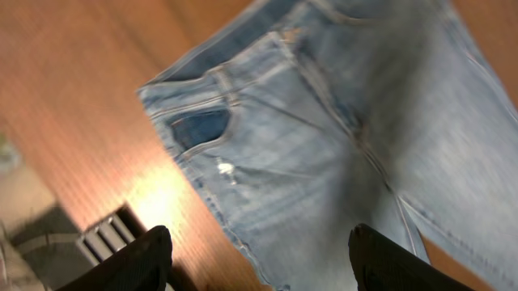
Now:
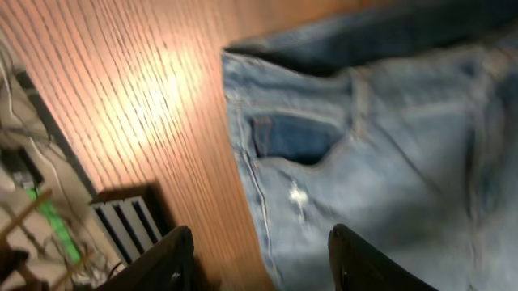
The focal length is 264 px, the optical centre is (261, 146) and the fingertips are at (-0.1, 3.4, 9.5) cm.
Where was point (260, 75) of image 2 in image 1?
[162, 92]
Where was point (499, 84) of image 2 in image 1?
[297, 45]
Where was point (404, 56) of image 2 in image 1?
[237, 52]
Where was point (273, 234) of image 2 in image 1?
[221, 206]
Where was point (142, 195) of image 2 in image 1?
[115, 212]
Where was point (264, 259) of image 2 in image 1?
[228, 237]
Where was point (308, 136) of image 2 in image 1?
[212, 123]
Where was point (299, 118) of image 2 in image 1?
[196, 109]
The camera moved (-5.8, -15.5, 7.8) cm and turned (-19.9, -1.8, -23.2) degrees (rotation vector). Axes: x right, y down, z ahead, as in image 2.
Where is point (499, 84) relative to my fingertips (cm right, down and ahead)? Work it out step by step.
In image 1: (297, 45)
Lens distortion: small
Without the rotation = (297, 45) rotated by (19.9, 1.8, 23.2) degrees = (380, -48)
Shift in y = -48 - 84 = -132 px
Pixels from centre = -48 - 146 = -194 px
Depth = (focal length * move down - pixels from centre * move ahead) / shift = (264 * (-15.5) - (-194) * 7.8) / (-132) = (-4092 - (-1513.2)) / (-132) = -2578.8 / (-132) = 19.5 cm
Right of the camera: about 17.9 cm
Down from the camera: about -4.6 cm
From the fingertips = (right, down, depth) - fingertips = (17.9, -4.6, 19.5) - (-0.1, 3.4, 9.5) = (18.0, -8.0, 10.0) cm
Between the fingers? no
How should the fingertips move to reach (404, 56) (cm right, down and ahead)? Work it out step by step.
In image 1: (237, 52)
Lens distortion: small
Without the rotation = (237, 52) rotated by (19.9, 1.8, 23.2) degrees = (310, -70)
Shift in y = -70 - 56 = -126 px
Pixels from centre = -70 - 146 = -216 px
Depth = (focal length * move down - pixels from centre * move ahead) / shift = (264 * (-15.5) - (-216) * 7.8) / (-126) = (-4092 - (-1684.8)) / (-126) = -2407.2 / (-126) = 19.1 cm
Right of the camera: about 10.5 cm
Down from the camera: about -6.6 cm
From the fingertips = (right, down, depth) - fingertips = (10.5, -6.6, 19.1) - (-0.1, 3.4, 9.5) = (10.6, -10.0, 9.6) cm
Between the fingers? no
